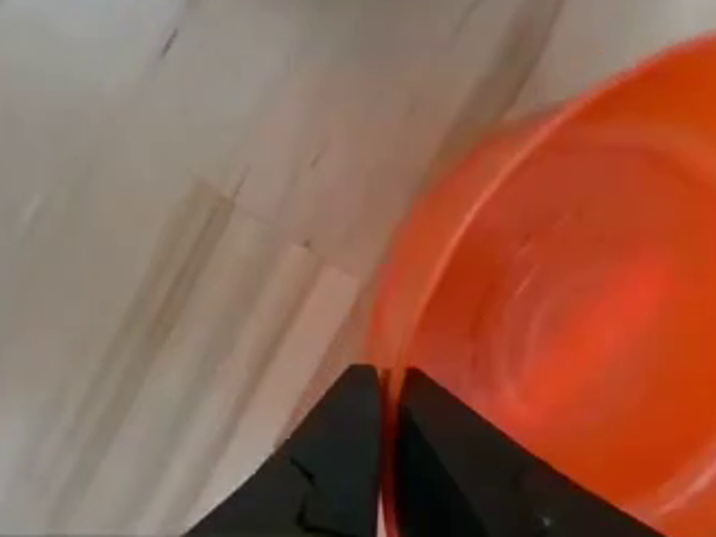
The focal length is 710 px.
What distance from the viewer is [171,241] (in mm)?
123

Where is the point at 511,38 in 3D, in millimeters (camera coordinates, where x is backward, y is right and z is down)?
(-151, 32, -49)

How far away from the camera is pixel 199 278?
0.417ft

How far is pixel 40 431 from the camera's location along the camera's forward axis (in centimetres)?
11.8

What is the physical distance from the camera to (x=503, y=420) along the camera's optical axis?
14.7 cm

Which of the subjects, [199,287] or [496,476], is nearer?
[496,476]

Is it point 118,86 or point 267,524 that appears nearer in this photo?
point 267,524

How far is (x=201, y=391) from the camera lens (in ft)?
0.43

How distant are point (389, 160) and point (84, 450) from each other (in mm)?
79

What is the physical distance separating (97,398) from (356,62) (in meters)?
0.08

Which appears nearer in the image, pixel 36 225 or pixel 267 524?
pixel 267 524

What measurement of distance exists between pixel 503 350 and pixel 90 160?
0.09m

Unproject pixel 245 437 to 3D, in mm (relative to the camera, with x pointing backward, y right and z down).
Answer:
(-137, -22, 33)

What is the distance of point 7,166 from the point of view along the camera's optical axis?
109 millimetres

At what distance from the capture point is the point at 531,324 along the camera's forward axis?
5.80 inches

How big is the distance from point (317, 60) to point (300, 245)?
35mm

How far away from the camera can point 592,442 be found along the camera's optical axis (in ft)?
0.51

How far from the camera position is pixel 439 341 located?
13.9 cm

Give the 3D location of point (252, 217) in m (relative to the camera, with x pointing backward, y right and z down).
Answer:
(-0.130, -0.020, -0.009)

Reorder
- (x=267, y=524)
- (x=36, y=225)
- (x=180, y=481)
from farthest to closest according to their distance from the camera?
(x=180, y=481), (x=36, y=225), (x=267, y=524)

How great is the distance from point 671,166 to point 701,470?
0.07 m

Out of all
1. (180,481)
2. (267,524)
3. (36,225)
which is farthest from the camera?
(180,481)

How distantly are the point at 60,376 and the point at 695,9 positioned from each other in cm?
16.6
